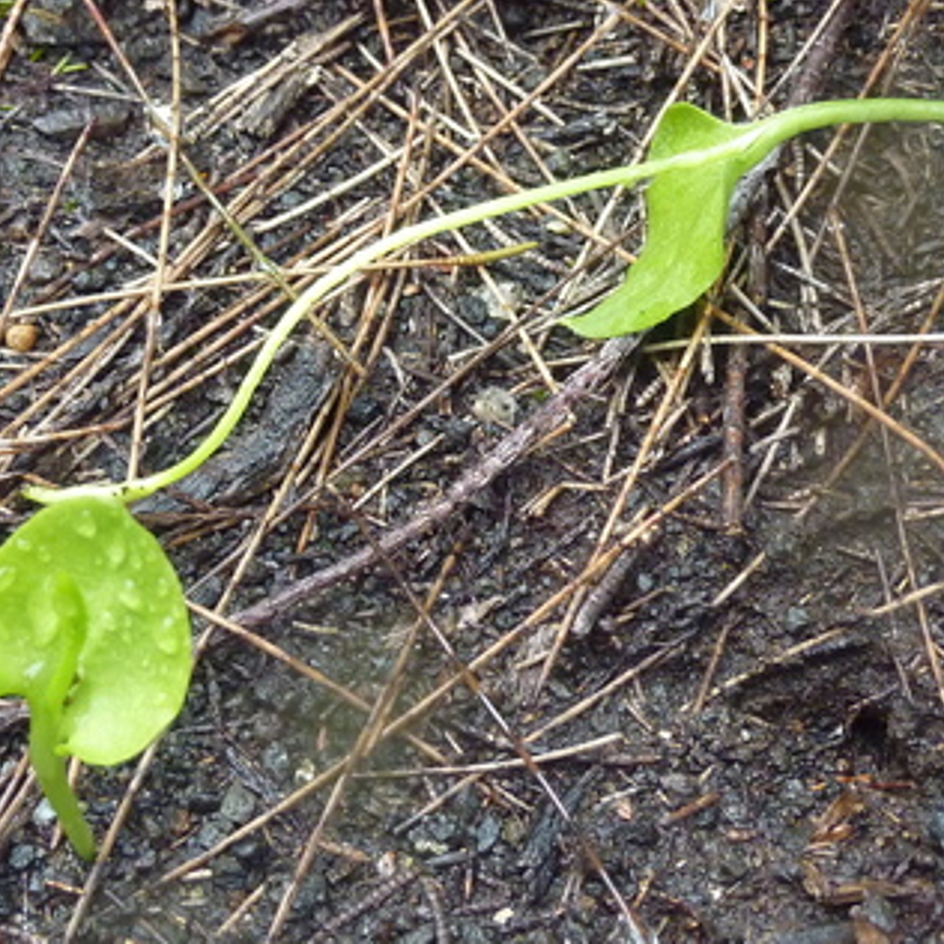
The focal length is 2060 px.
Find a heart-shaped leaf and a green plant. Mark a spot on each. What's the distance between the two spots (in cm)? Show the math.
Heart-shaped leaf: at (82, 634), depth ≈ 19.8 cm
Green plant: at (118, 575), depth ≈ 19.6 cm
Gap across the image ≈ 0.7 cm
Depth gap = 19.8 - 19.6 = 0.2 cm
Straight-line distance = √(gap across the image² + depth gap²) = √(0.7² + 0.2²) = 0.7 cm
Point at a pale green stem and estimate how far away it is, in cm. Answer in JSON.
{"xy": [610, 180], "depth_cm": 22.8}
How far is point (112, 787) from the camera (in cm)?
21.2
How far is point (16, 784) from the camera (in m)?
0.211
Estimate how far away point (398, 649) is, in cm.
22.0
